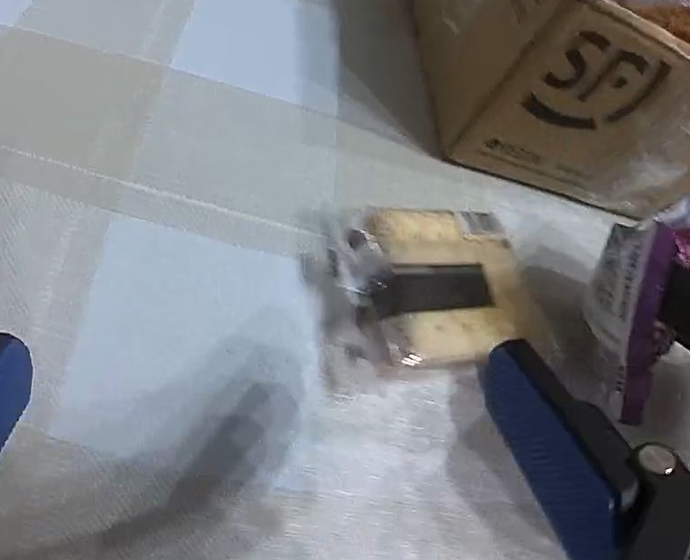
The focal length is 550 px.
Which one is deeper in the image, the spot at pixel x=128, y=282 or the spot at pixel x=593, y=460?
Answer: The spot at pixel x=128, y=282
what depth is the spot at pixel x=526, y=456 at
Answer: 10 cm
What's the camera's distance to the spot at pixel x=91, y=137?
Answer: 18 cm
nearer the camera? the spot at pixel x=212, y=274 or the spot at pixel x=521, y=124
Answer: The spot at pixel x=212, y=274
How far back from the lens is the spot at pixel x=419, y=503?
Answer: 17 cm
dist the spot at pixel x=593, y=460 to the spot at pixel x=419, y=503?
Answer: 11 cm
